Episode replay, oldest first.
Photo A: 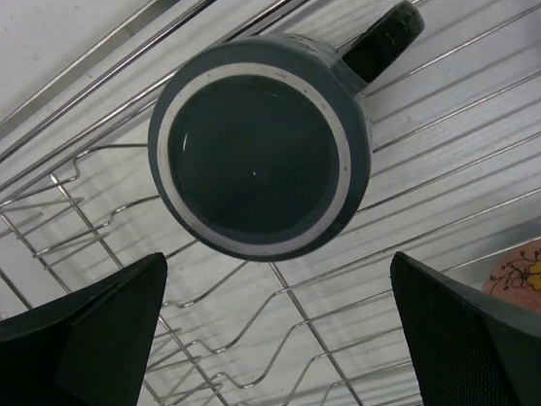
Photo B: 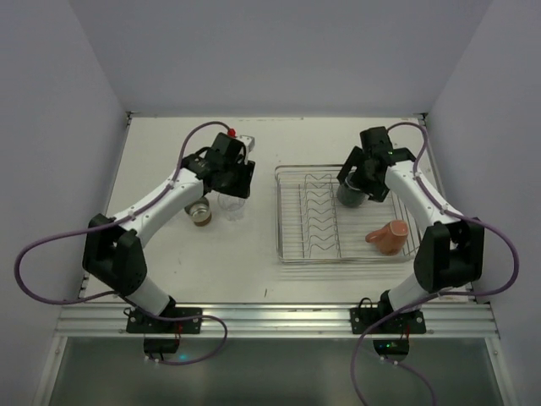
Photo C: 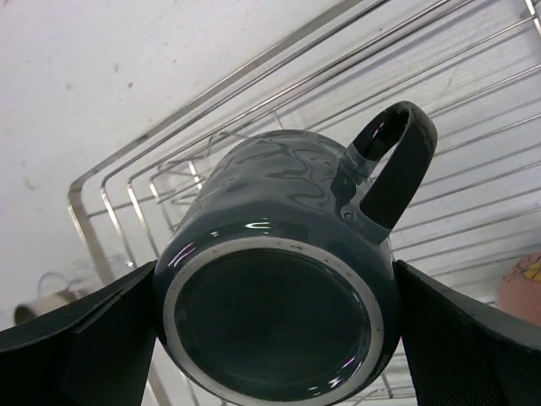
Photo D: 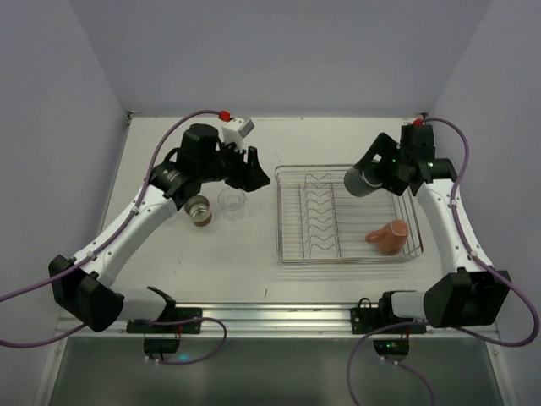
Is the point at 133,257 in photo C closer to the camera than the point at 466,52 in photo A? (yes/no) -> No.
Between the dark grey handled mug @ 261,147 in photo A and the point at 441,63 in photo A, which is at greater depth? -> The point at 441,63 in photo A.
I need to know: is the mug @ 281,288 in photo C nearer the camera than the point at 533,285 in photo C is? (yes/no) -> Yes.
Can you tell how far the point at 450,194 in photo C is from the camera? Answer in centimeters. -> 30 cm.
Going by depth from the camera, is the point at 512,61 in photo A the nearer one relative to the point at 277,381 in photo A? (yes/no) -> Yes.
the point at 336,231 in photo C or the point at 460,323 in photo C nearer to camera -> The point at 460,323 in photo C.
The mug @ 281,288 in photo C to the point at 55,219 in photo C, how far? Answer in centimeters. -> 54 cm.
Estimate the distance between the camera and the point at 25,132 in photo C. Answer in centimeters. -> 54 cm.
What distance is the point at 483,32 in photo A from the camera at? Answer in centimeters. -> 20 cm.
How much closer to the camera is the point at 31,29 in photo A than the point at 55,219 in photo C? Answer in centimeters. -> 30 cm.
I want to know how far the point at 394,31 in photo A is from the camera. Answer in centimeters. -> 14 cm.
